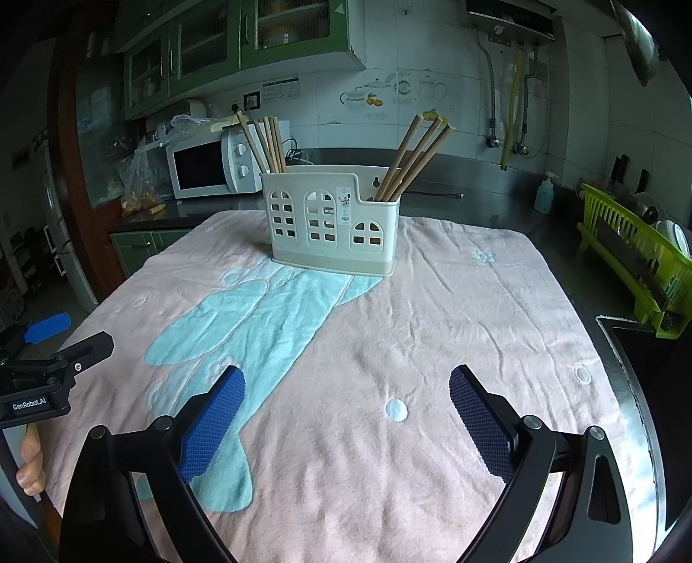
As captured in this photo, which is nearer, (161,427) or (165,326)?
(161,427)

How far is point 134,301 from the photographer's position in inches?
13.26

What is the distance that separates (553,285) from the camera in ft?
1.150

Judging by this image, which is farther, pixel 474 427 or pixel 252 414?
pixel 252 414

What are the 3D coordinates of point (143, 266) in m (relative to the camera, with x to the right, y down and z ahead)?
(-0.413, -0.058, 0.431)

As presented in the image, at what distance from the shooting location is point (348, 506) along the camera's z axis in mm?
144

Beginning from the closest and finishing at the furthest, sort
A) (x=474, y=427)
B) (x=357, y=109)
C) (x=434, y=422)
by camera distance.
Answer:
(x=474, y=427)
(x=434, y=422)
(x=357, y=109)

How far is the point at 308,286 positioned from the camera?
1.172 feet

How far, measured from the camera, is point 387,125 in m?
0.903

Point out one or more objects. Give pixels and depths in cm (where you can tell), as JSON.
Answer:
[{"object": "white microwave", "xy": [208, 166], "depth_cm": 79.0}, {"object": "soap bottle", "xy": [543, 192], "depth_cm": 72.1}, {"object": "green dish rack", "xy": [635, 255]}, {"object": "cream utensil holder", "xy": [330, 221], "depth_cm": 34.3}, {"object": "pink towel", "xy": [432, 328], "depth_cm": 28.4}]

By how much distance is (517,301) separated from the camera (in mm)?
315

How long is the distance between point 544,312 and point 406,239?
271 mm

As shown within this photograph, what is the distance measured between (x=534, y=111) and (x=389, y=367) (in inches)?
45.22

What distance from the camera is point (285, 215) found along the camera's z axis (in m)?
0.360

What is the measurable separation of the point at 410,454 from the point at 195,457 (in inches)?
6.52

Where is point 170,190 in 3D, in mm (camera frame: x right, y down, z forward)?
(-812, -482, 976)

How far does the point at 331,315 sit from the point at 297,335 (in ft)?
0.163

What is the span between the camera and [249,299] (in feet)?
1.099
